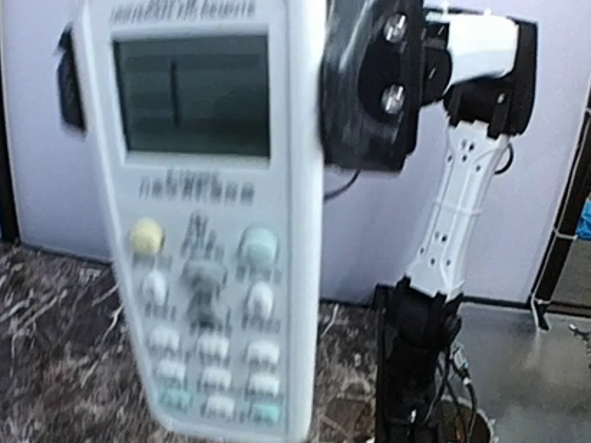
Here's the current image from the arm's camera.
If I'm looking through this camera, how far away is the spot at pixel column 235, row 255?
10.5 centimetres
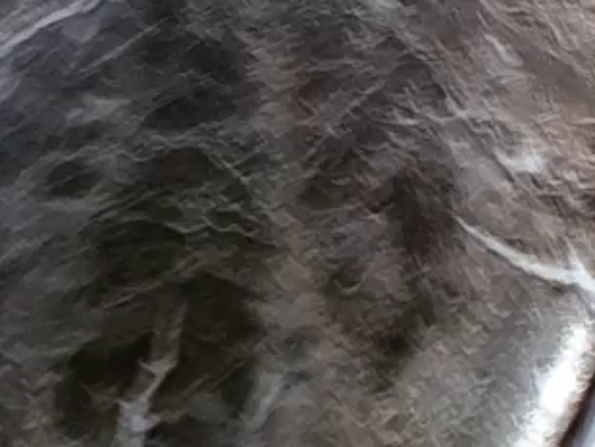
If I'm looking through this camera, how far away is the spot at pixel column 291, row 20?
23.6 centimetres
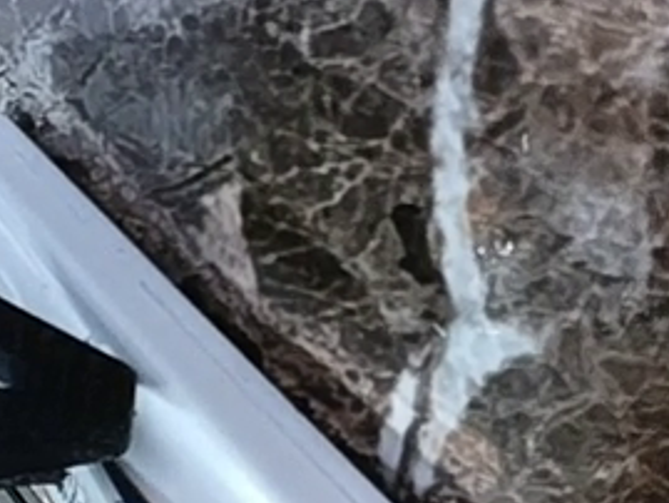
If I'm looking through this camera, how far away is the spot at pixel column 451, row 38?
7.5 centimetres
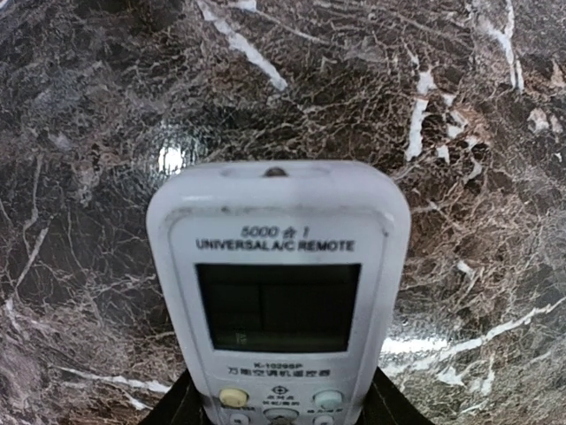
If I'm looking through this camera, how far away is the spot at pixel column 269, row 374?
6.7 centimetres
